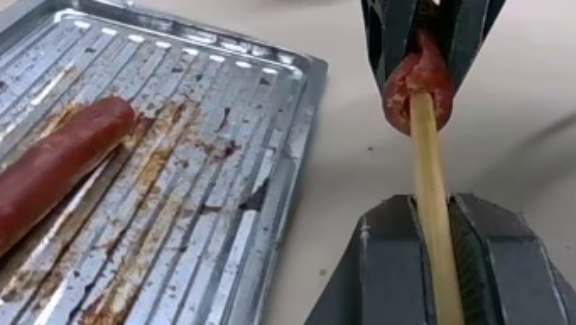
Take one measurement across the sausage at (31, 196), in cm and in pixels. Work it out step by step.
Physical size ~ 1.7 cm
Edge pixels: (7, 168), (45, 213)
Size in the image = sqrt((45 - 7)**2 + (213 - 168)**2) = 59 px
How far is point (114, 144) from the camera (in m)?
0.228
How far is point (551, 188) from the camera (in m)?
0.280
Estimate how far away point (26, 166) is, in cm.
19.5
